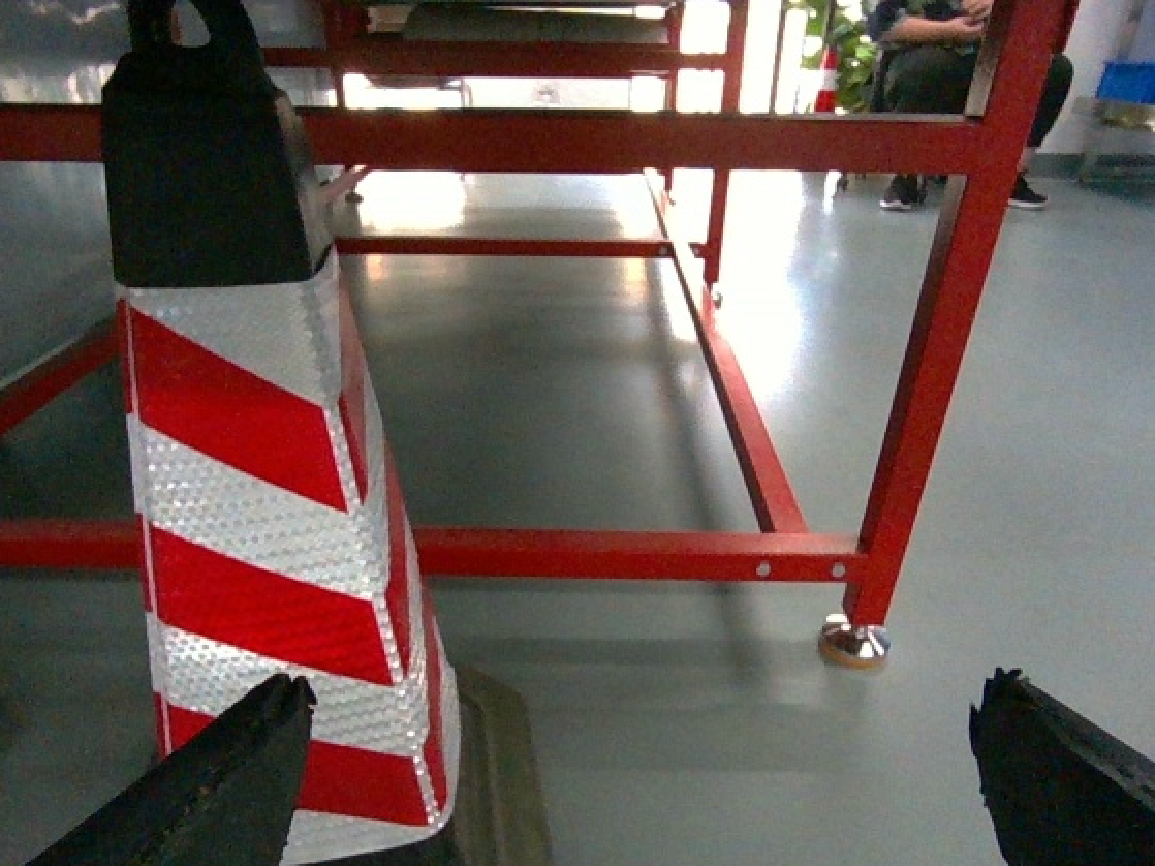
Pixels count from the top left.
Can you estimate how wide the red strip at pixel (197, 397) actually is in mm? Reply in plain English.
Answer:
Something like 55 mm.
